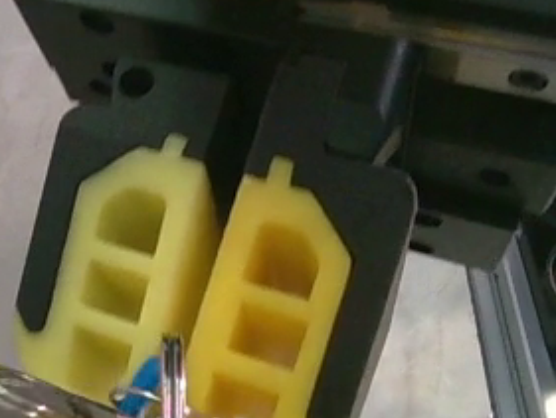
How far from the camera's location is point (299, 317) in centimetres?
11.4

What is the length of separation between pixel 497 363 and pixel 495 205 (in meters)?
0.237

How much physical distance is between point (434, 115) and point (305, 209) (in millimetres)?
36

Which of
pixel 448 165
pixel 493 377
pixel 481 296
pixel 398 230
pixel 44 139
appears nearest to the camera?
pixel 398 230

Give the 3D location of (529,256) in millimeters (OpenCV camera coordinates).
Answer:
(125, 24, 415)

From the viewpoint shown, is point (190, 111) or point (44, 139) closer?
point (190, 111)

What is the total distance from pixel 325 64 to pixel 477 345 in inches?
11.12

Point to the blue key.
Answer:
[139,379]

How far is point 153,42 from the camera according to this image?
5.08 inches

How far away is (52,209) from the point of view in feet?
0.402

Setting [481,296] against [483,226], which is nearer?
[483,226]

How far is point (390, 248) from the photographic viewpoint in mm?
113

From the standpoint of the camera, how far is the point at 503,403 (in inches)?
13.93

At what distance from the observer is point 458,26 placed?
124mm

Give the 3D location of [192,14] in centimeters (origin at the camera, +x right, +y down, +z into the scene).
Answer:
(-1.4, -3.1, 12.4)

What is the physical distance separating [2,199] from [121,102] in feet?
1.030

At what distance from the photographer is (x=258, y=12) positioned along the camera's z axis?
0.124 m

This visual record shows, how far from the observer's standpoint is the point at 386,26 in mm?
126
